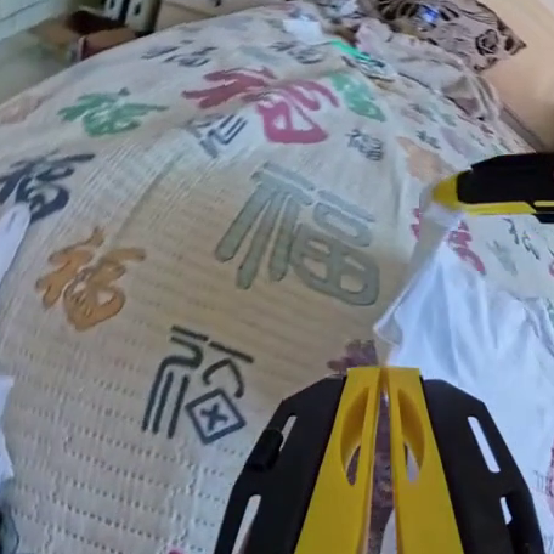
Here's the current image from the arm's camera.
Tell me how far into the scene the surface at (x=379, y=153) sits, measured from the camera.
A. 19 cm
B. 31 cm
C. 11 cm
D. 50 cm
D. 50 cm
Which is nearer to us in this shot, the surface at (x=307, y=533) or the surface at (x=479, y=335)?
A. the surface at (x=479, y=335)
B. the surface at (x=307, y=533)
B. the surface at (x=307, y=533)
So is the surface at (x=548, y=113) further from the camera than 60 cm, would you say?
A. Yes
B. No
A. Yes
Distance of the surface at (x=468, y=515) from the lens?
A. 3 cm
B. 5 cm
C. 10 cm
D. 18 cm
B. 5 cm
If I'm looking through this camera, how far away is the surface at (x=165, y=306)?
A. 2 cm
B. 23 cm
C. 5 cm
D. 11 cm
B. 23 cm
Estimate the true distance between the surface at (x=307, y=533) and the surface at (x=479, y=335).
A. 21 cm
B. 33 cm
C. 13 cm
B. 33 cm
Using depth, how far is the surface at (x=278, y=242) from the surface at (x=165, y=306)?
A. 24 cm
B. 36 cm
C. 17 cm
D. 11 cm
D. 11 cm
